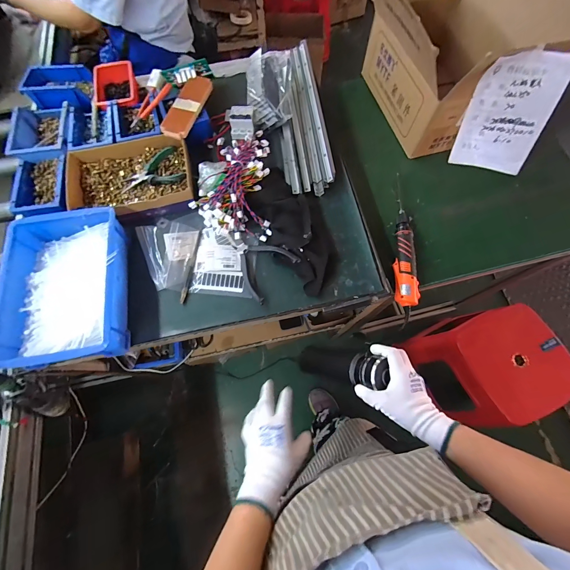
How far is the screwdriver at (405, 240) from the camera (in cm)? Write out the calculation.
Edges: (398, 174), (408, 308)
Actual size parallel to the image plane: about 31.9 cm
Size in the image = sqrt((408 - 398)^2 + (308 - 174)^2) = 134 px
Focal length: about 280 px
Distance from the camera = focal length * actual size / size in the image = 280 * 31.9 / 134 = 66.7 cm
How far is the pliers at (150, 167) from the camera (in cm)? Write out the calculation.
Edges: (123, 188), (186, 177)
Actual size parallel to the image plane: about 14.8 cm
Size in the image = sqrt((186 - 123)^2 + (188 - 177)^2) = 64 px
Distance from the camera = focal length * actual size / size in the image = 280 * 14.8 / 64 = 64.8 cm
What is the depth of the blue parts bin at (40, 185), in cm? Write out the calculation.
Edges: (38, 161), (38, 214)
Actual size parallel to the image plane: about 11.9 cm
Size in the image = 214 - 161 = 53 px
Distance from the camera = focal length * actual size / size in the image = 280 * 11.9 / 53 = 62.9 cm
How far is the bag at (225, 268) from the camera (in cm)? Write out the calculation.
Edges: (212, 229), (212, 294)
Actual size parallel to the image plane: about 14.0 cm
Size in the image = 294 - 229 = 65 px
Distance from the camera = focal length * actual size / size in the image = 280 * 14.0 / 65 = 60.3 cm
